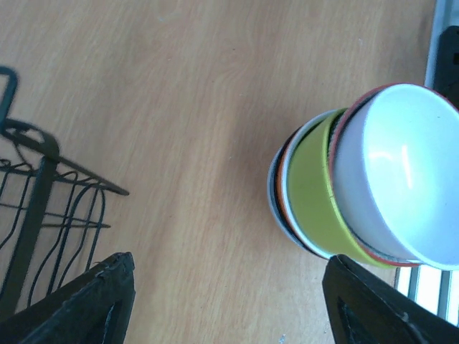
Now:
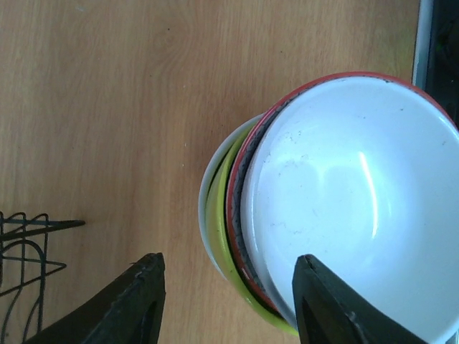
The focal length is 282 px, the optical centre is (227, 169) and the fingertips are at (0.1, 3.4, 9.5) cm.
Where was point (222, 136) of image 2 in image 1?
[268, 138]
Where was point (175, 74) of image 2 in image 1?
[234, 84]
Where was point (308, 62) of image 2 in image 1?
[342, 95]
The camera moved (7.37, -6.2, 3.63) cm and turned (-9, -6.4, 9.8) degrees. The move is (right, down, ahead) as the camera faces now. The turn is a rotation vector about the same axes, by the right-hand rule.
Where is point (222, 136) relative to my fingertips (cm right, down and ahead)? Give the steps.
In image 1: (268, 138)
Lens distortion: small
With the camera's turn undone = (268, 138) rotated by (9, 6.4, -9.8) degrees = (292, 81)
Disparity in x = 292 - 222 = 70 px
Pixels from centre = 292 - 227 = 65 px
Depth = (focal length · move right - pixels from centre · move ahead) / disparity = (282 · 7.37 - 65 · 3.63) / 70 = (2078.34 - 235.95) / 70 = 1842.39 / 70 = 26.3 cm
Right of the camera = (x - centre x) · depth / focal length = (222 - 227) · 26.3 / 282 = -0.5 cm
Down from the camera = (y - centre y) · depth / focal length = (136 - 169) · 26.3 / 282 = -3.1 cm
Offset = (right, down, depth) - fingertips = (-0.5, -3.1, 26.3) - (0.1, 3.4, 9.5) = (-0.6, -6.5, 16.8) cm
Between the fingers? no
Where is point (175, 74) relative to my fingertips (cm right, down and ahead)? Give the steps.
In image 1: (234, 84)
Lens distortion: small
With the camera's turn undone = (234, 84) rotated by (9, 6.4, -9.8) degrees = (247, 30)
Disparity in x = 247 - 175 = 72 px
Pixels from centre = 247 - 227 = 20 px
Depth = (focal length · move right - pixels from centre · move ahead) / disparity = (282 · 7.37 - 20 · 3.63) / 72 = (2078.34 - 72.6) / 72 = 2005.74 / 72 = 27.9 cm
Right of the camera = (x - centre x) · depth / focal length = (175 - 227) · 27.9 / 282 = -5.1 cm
Down from the camera = (y - centre y) · depth / focal length = (74 - 169) · 27.9 / 282 = -9.4 cm
Offset = (right, down, depth) - fingertips = (-5.1, -9.4, 27.9) - (0.1, 3.4, 9.5) = (-5.2, -12.8, 18.4) cm
Between the fingers? no
